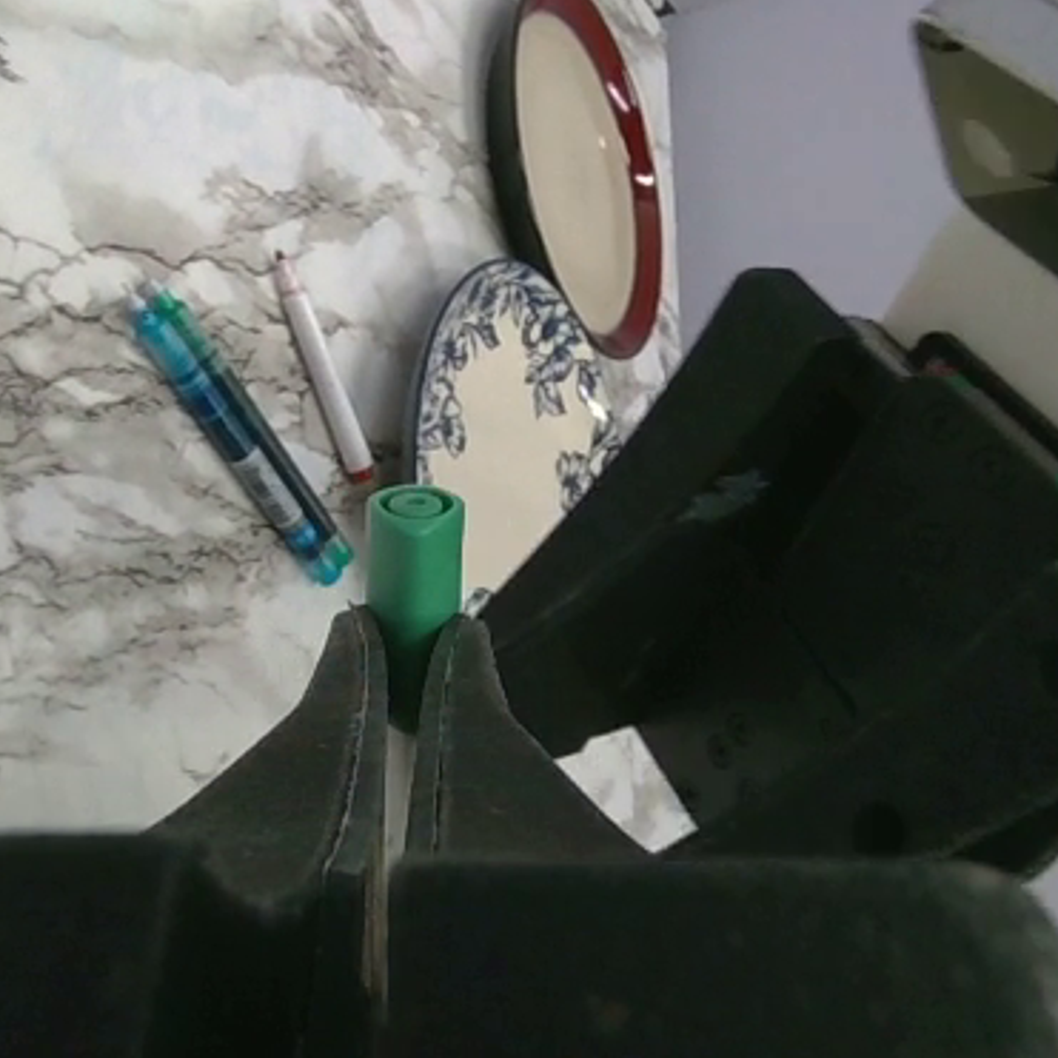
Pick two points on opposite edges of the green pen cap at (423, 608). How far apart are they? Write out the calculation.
True size ≈ 1.1 cm
Endpoints: (370, 606), (461, 610)
Apparent size = √((461 − 370)² + (610 − 606)²) = 91 px
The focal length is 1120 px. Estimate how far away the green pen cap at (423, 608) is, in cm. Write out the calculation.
Distance = focal length × true size ÷ apparent size = 1120 × 1.1 ÷ 91 = 13.5 cm
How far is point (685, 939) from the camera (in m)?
0.032
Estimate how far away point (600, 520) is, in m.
0.184
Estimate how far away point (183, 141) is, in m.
0.342
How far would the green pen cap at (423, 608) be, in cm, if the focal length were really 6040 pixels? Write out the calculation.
Distance = focal length × true size ÷ apparent size = 6040 × 1.1 ÷ 91 = 73.0 cm
